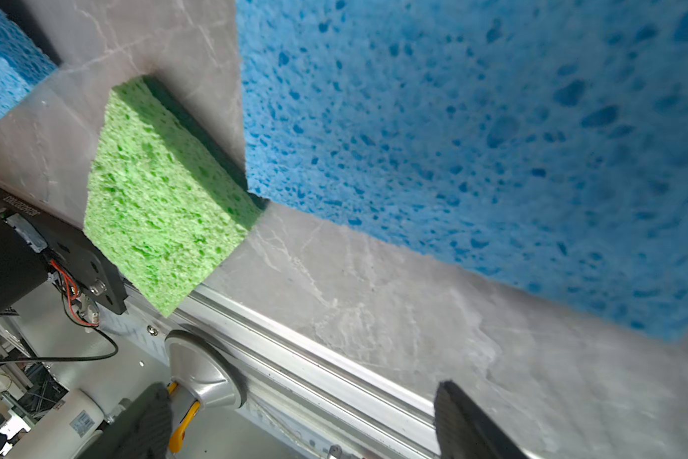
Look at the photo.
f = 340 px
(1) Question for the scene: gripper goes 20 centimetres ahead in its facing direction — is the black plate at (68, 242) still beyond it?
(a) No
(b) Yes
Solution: a
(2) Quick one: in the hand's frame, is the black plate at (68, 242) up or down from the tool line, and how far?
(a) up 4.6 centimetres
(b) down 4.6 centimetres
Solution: b
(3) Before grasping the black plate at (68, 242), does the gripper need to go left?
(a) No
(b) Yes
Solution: b
